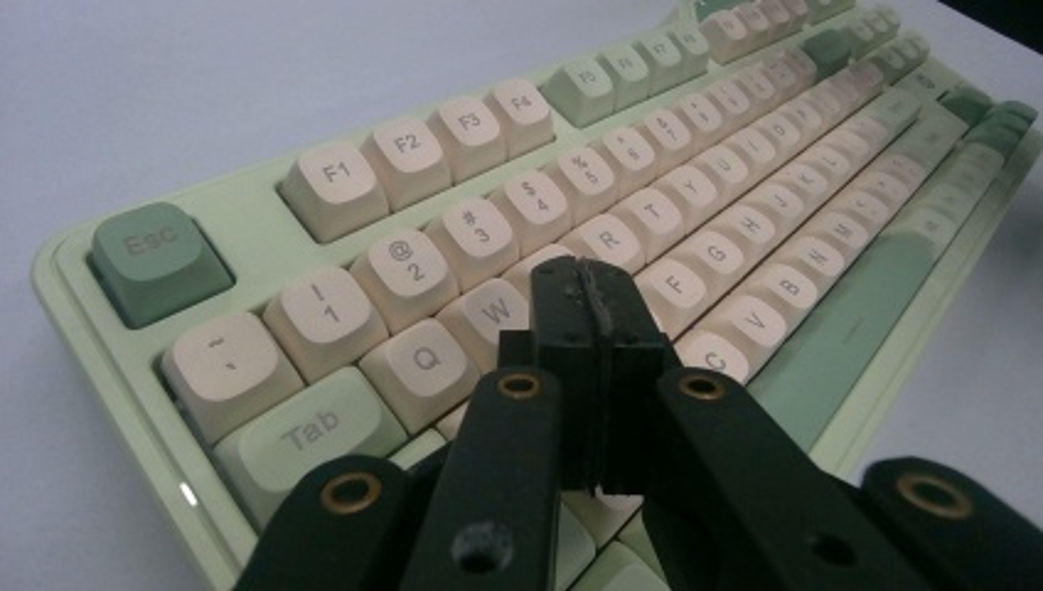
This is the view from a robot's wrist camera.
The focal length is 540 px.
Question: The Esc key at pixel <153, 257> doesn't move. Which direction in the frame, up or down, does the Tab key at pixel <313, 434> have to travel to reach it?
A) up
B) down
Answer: A) up

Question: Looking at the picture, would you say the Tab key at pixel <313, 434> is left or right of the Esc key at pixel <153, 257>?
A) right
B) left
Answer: A) right

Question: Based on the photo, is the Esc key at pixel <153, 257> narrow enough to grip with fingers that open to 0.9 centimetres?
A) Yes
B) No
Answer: B) No

